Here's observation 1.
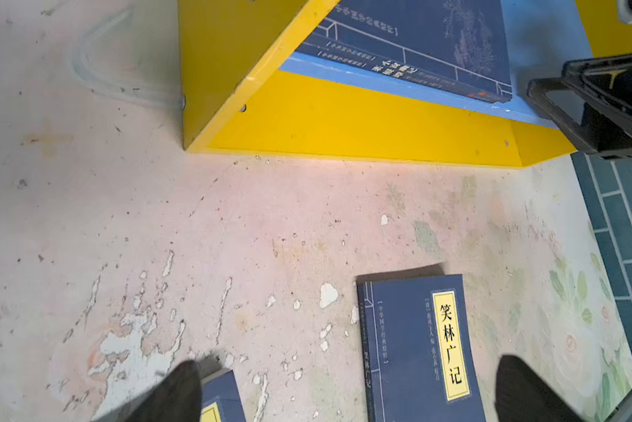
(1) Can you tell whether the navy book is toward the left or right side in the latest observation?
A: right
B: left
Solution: A
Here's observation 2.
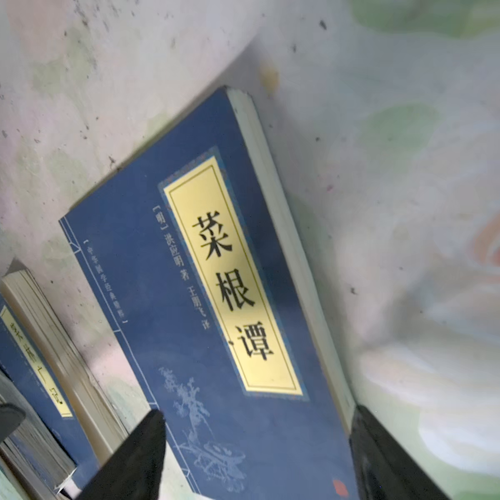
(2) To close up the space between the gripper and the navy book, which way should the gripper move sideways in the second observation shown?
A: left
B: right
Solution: A
